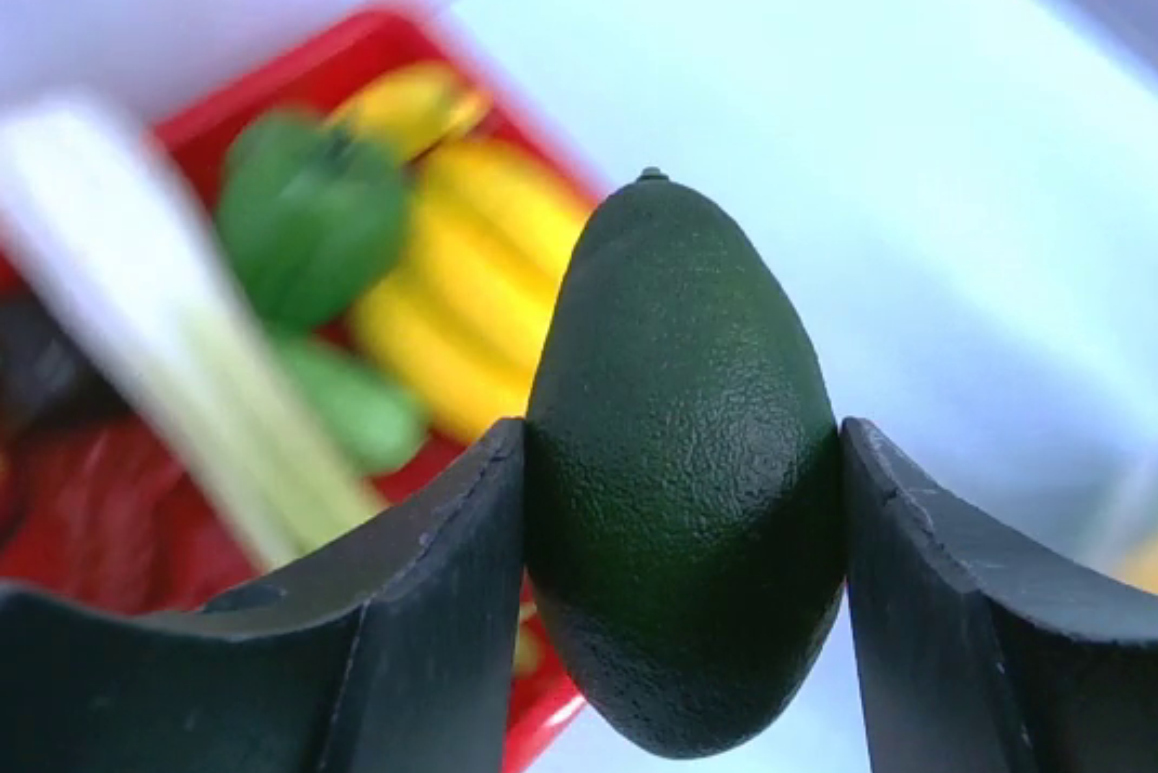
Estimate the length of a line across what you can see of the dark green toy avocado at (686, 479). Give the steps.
Actual size ≈ 9.6 cm
Endpoints: (686, 187), (686, 758)
Size in pixels = 758 - 187 = 571 px
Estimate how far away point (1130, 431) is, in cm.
48.6
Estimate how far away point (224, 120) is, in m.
0.349
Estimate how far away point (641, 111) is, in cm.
48.9
